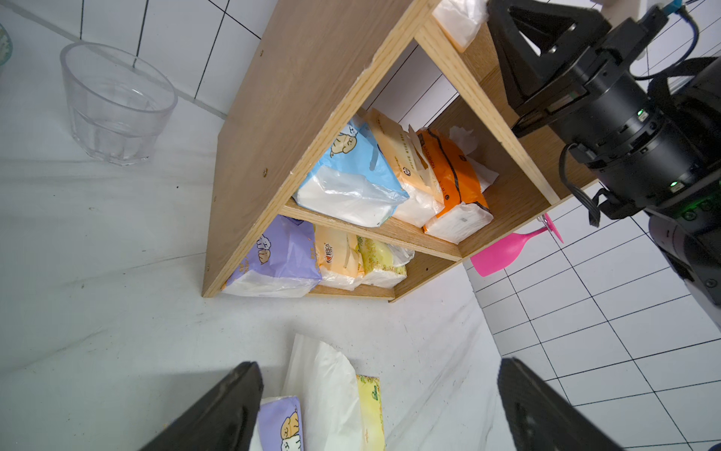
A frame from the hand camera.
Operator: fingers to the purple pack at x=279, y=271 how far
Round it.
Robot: 21 cm
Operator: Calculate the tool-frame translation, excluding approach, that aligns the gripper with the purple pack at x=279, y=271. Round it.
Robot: left: 10 cm, then down: 8 cm
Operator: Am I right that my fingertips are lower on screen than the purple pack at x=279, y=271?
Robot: yes
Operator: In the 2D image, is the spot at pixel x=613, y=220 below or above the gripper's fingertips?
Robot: above
